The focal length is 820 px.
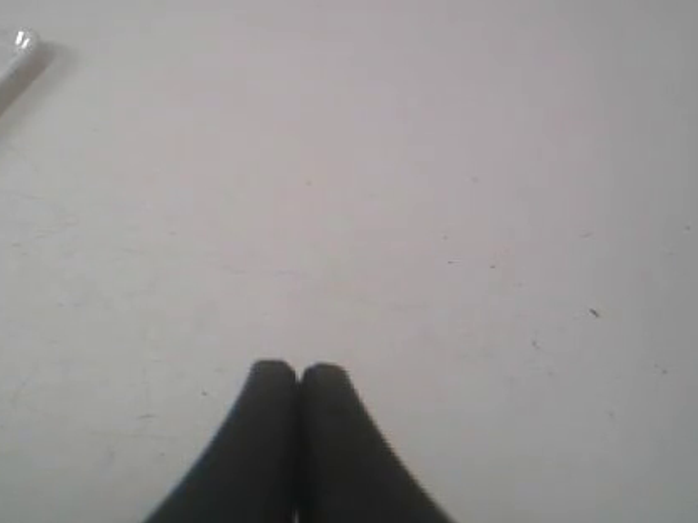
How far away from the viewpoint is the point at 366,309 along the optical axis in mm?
361

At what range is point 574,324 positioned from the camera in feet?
1.178

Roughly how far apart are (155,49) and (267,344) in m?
0.285

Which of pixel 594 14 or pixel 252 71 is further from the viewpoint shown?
pixel 594 14

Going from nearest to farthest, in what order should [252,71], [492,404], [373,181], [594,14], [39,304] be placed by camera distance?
[492,404], [39,304], [373,181], [252,71], [594,14]

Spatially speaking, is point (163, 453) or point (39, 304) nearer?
point (163, 453)

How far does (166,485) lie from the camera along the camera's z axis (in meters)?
0.291

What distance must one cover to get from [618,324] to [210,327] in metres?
0.172

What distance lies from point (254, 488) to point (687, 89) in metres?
0.502

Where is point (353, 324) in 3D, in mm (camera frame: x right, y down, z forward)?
(2, 27, 354)

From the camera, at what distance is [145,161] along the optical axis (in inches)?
17.39

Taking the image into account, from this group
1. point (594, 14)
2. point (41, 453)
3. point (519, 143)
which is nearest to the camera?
point (41, 453)

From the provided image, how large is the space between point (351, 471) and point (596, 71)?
1.625 ft

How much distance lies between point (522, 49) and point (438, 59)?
5.9 cm

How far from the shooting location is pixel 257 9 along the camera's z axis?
60.0 cm

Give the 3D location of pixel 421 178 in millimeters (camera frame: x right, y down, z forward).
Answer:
(39, -44, 438)

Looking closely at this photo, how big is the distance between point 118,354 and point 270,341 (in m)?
0.062

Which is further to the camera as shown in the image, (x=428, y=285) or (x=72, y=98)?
(x=72, y=98)

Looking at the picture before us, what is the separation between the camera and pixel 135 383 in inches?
12.78

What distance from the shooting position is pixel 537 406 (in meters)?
0.325

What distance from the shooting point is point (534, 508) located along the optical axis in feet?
0.955

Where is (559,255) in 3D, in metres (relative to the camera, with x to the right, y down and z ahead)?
(0.097, -0.003, 0.393)

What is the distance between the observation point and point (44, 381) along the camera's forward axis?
32.3 centimetres
